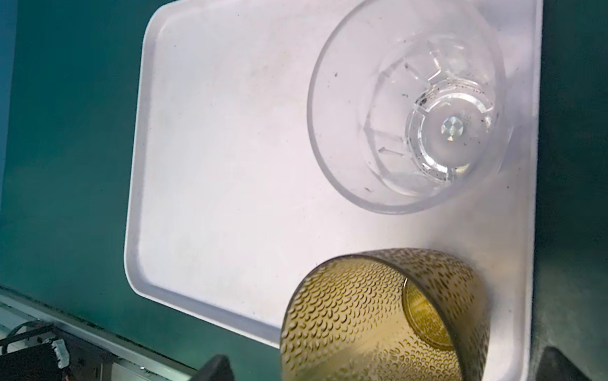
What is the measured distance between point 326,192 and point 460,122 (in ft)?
0.35

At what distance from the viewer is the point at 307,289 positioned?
0.15 meters

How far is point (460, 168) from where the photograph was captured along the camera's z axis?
19.5 centimetres

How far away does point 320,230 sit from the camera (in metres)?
0.26

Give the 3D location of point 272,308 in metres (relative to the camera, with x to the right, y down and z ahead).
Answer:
(-0.021, 0.086, 0.292)

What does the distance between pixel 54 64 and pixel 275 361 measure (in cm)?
53.2

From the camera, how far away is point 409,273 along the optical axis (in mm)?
117

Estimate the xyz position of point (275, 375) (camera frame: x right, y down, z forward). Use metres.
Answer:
(-0.019, 0.134, 0.294)

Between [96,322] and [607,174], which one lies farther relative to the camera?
[96,322]

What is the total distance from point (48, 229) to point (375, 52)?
56.8 centimetres

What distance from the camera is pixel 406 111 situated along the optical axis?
0.22 meters

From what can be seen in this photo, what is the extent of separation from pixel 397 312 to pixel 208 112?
0.24 meters

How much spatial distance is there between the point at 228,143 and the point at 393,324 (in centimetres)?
20.8

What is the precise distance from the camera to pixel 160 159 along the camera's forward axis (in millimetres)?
397

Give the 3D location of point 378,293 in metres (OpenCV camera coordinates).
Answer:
(0.043, 0.053, 0.194)

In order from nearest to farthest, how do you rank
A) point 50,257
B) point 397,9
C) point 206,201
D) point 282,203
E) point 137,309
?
point 397,9
point 282,203
point 206,201
point 137,309
point 50,257

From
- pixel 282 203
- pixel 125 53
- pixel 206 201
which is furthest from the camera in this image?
pixel 125 53

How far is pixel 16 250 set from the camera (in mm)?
642

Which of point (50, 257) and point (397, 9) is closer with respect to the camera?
point (397, 9)

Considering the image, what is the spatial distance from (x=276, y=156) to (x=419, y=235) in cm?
13.4

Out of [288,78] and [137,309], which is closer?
[288,78]

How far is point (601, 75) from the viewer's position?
0.491 feet

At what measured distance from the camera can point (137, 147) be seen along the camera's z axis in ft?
1.35
